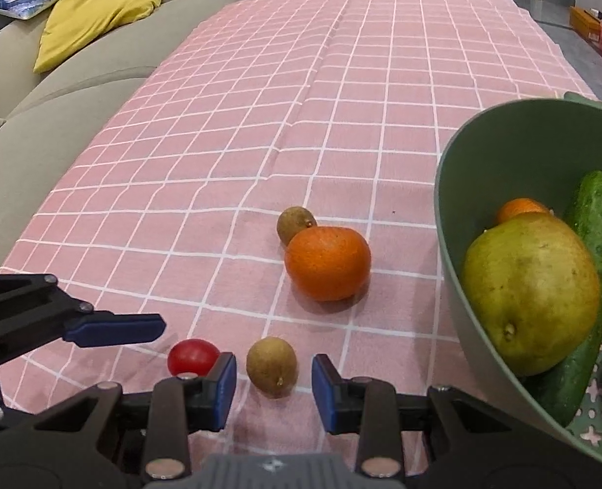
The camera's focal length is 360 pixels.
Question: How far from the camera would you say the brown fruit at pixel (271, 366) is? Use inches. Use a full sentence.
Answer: The brown fruit at pixel (271, 366) lies at roughly 6.6 in from the camera.

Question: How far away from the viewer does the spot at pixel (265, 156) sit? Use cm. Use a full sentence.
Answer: The spot at pixel (265, 156) is at a depth of 30.4 cm.

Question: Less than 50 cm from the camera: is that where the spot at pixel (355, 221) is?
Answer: Yes.

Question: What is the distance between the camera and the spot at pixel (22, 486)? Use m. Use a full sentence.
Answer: From the lens, the spot at pixel (22, 486) is about 0.037 m away.

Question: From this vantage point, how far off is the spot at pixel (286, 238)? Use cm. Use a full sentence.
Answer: From the viewpoint of this photo, the spot at pixel (286, 238) is 22.7 cm away.

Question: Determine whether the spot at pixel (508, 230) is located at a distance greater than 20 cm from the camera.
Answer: No.

